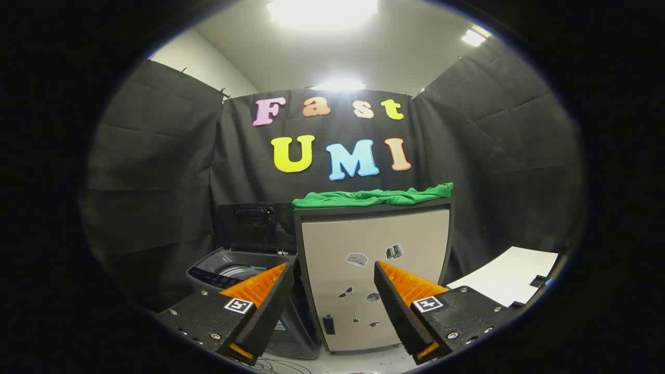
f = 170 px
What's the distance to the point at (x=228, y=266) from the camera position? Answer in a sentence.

The point at (x=228, y=266) appears at a camera distance of 23.0 inches.

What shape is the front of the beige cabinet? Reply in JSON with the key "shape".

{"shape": "rectangular"}

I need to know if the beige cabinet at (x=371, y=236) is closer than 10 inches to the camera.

no

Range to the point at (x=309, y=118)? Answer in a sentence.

The distance from the camera to the point at (x=309, y=118) comes out to 48.5 inches.

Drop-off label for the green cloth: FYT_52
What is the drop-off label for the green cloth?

FYT_52

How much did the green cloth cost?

I can't tell from the photo what the green cloth cost.

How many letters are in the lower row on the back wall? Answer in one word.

Three

